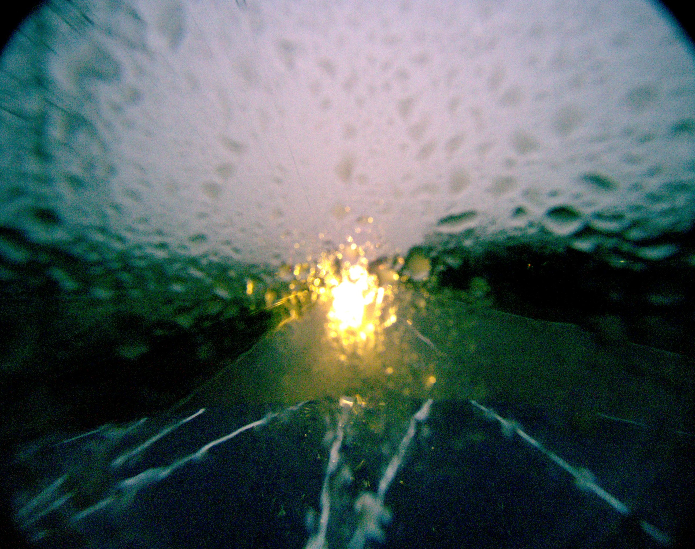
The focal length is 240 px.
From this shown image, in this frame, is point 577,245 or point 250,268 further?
point 577,245

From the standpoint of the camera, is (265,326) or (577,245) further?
(577,245)

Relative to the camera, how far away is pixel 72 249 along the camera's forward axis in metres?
10.8

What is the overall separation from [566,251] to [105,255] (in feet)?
71.8

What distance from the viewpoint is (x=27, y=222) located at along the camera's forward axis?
792 cm

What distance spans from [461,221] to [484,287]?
15.0 meters

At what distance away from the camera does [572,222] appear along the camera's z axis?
13.9 metres

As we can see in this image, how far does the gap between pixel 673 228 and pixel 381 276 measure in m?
67.2

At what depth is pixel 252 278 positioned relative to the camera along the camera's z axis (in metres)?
7.28

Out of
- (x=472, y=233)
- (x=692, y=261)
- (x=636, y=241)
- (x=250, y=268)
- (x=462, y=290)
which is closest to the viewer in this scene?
(x=250, y=268)

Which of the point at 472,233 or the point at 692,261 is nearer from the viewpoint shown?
the point at 692,261

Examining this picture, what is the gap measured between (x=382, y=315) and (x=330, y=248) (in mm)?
68211

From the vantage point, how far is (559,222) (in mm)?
14228

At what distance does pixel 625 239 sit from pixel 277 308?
1709 cm

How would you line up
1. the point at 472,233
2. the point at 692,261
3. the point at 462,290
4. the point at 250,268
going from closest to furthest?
the point at 250,268
the point at 692,261
the point at 462,290
the point at 472,233

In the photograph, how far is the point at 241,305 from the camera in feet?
24.2

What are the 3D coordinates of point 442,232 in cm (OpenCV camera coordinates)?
(1283, -618, 3343)

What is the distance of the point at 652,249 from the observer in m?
9.35

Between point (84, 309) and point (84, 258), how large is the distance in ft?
97.2

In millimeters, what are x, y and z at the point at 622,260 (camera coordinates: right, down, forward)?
(11799, -730, 10539)

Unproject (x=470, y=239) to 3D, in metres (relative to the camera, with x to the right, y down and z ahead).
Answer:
(14.88, -4.61, 29.75)

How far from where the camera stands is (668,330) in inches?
302

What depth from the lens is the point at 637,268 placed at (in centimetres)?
921
